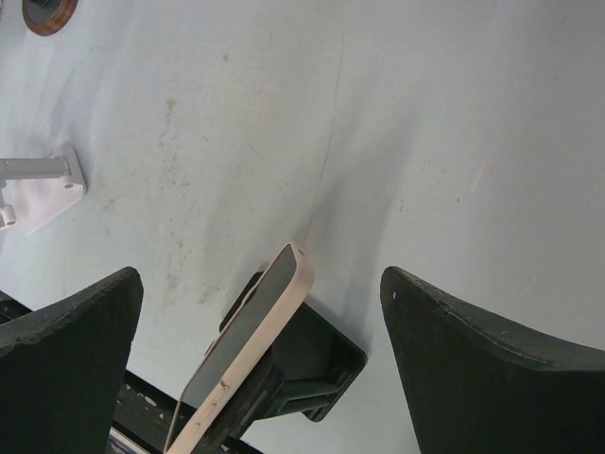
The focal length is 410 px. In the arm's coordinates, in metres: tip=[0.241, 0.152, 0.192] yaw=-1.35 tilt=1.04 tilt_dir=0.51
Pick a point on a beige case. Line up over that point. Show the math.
Beige case: pixel (300, 286)
Where the gripper would land: (364, 268)
Offset right in the picture ~ -0.012 m
Offset up in the picture ~ -0.008 m
Picture right, in the arm's axes = (cos(yaw), sin(yaw)) = (cos(-1.35), sin(-1.35)) = (0.219, -0.976)
Picture up, in the arm's axes = (-sin(yaw), cos(yaw)) = (0.976, 0.219)
Move = offset right * picture right + offset up * picture up = -0.012 * (0.219, -0.976) + (-0.008) * (0.976, 0.219) = (-0.010, 0.010) m
New position = tip + move = (0.241, 0.152) + (-0.010, 0.010) = (0.231, 0.162) m
Length of the move = sqrt((-0.010)**2 + 0.010**2) = 0.014 m
Lined up to begin with (within 0.02 m)? 0.014 < 0.02, so yes
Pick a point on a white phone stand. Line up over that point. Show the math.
White phone stand: pixel (49, 188)
Where the gripper would land: (364, 268)
Offset right in the picture ~ -0.340 m
Offset up in the picture ~ 0.089 m
Picture right, in the arm's axes = (cos(yaw), sin(yaw)) = (cos(-1.35), sin(-1.35)) = (0.219, -0.976)
Picture up, in the arm's axes = (-sin(yaw), cos(yaw)) = (0.976, 0.219)
Move = offset right * picture right + offset up * picture up = -0.340 * (0.219, -0.976) + 0.089 * (0.976, 0.219) = (0.012, 0.351) m
New position = tip + move = (0.241, 0.152) + (0.012, 0.351) = (0.253, 0.503) m
Length of the move = sqrt(0.012**2 + 0.351**2) = 0.351 m
Lined up to begin with (within 0.02 m)? 0.351 >= 0.02, so no
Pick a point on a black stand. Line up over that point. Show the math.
Black stand: pixel (308, 368)
Where the gripper would land: (364, 268)
Offset right in the picture ~ -0.037 m
Offset up in the picture ~ -0.073 m
Picture right, in the arm's axes = (cos(yaw), sin(yaw)) = (cos(-1.35), sin(-1.35)) = (0.219, -0.976)
Picture up, in the arm's axes = (-sin(yaw), cos(yaw)) = (0.976, 0.219)
Move = offset right * picture right + offset up * picture up = -0.037 * (0.219, -0.976) + (-0.073) * (0.976, 0.219) = (-0.079, 0.020) m
New position = tip + move = (0.241, 0.152) + (-0.079, 0.020) = (0.162, 0.172) m
Length of the move = sqrt((-0.079)**2 + 0.020**2) = 0.081 m
Lined up to begin with (within 0.02 m)? 0.081 >= 0.02, so no
